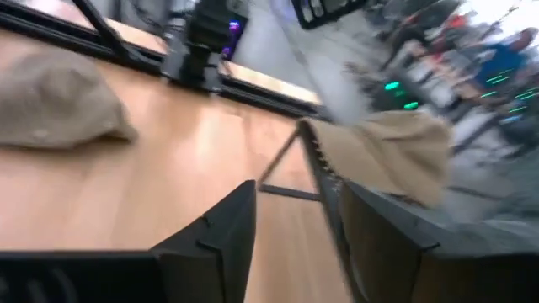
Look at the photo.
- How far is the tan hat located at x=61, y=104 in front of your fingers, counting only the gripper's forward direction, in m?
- Around 0.256 metres forward.
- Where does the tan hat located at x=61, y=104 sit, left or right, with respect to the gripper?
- left
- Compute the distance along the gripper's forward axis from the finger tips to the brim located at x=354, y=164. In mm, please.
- Roughly 213 millimetres ahead of the tips.
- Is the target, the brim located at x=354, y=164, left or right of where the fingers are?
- Right, no doubt.
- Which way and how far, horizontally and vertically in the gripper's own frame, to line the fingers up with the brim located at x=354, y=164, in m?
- You'd move 0.095 metres right and 0.078 metres down.
